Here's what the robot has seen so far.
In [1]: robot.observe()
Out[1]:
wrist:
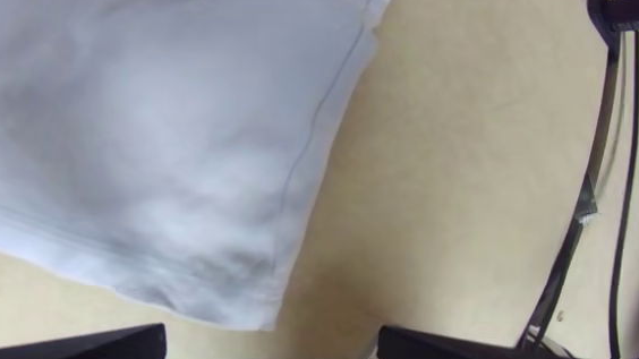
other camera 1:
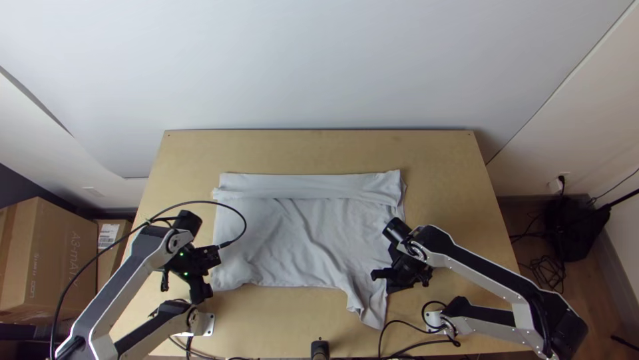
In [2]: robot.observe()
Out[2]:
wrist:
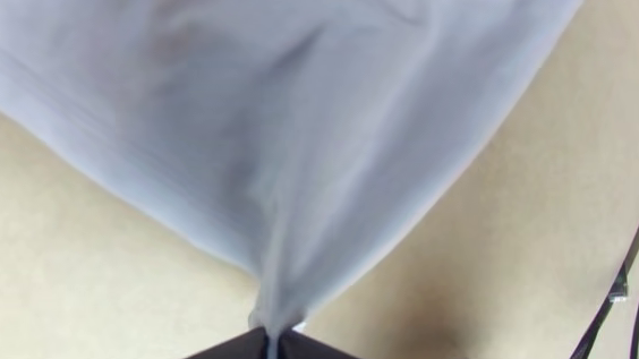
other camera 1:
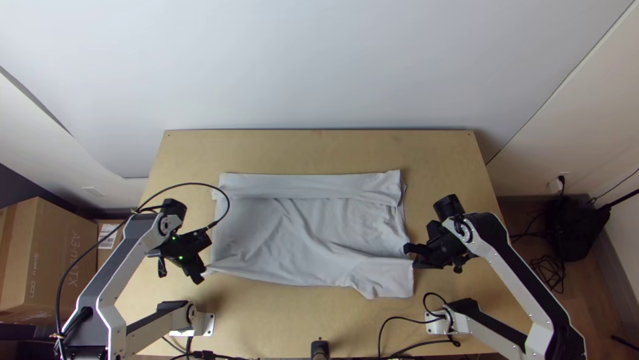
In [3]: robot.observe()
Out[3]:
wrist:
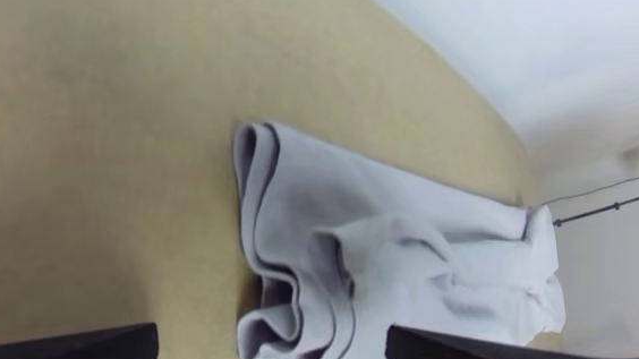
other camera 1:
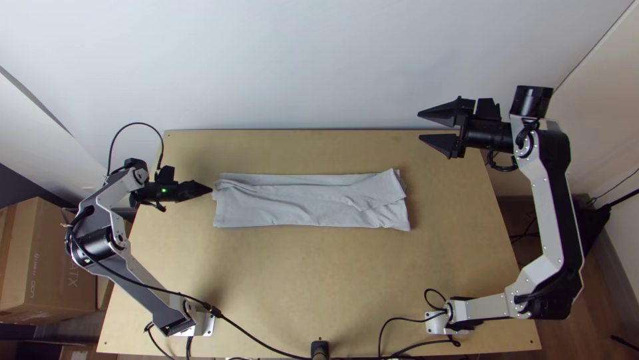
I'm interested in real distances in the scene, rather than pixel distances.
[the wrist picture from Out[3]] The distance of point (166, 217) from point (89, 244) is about 3.2 centimeters.
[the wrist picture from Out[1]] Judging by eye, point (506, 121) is 19.6 centimeters from the camera.
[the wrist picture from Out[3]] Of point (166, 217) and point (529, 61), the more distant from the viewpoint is point (529, 61).
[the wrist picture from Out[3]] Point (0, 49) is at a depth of 10.1 centimeters.
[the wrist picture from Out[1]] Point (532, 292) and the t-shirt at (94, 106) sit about 25.1 centimeters from each other.
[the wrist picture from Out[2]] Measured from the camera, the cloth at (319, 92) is 14.4 centimeters away.
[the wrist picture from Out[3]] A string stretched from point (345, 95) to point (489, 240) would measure 23.9 centimeters.
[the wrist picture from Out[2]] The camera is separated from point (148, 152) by 12.6 centimeters.
